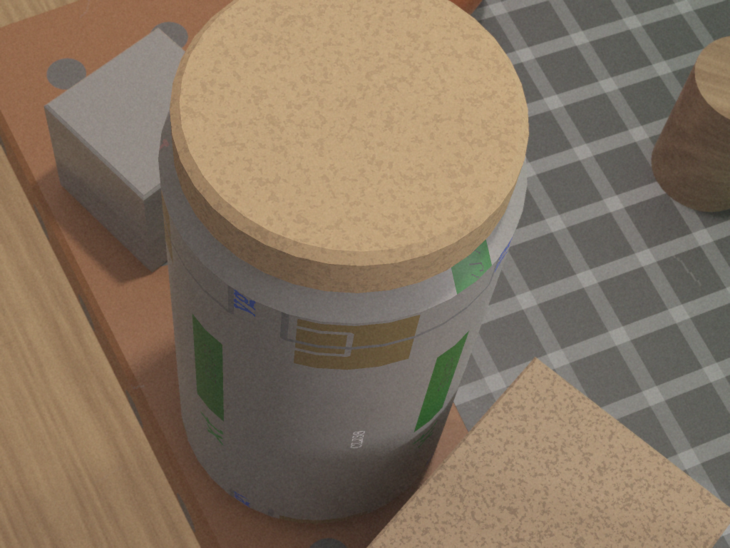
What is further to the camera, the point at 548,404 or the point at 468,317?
the point at 548,404

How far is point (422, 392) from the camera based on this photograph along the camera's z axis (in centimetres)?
31.0

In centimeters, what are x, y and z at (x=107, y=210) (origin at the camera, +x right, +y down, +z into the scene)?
(-8.0, -2.0, 40.7)

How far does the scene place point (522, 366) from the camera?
410 mm

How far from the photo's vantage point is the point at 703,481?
1.301 ft

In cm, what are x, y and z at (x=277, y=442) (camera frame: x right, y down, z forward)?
(-2.1, 4.1, 32.4)

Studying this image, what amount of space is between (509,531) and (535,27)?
0.217 metres

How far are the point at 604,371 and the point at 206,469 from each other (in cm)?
12.8

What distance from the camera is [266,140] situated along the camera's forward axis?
259mm

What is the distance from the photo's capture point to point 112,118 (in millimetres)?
388

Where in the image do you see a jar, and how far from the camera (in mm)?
(333, 240), 249 mm

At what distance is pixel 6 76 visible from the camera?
1.463ft

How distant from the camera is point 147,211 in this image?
0.383 metres

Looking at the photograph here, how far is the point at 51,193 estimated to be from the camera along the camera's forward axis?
16.75 inches

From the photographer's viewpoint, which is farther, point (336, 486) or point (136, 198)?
point (136, 198)

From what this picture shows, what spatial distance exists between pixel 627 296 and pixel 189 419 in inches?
5.93

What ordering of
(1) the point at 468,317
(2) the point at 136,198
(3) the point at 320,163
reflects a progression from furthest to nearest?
(2) the point at 136,198 > (1) the point at 468,317 > (3) the point at 320,163

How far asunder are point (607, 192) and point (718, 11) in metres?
0.096
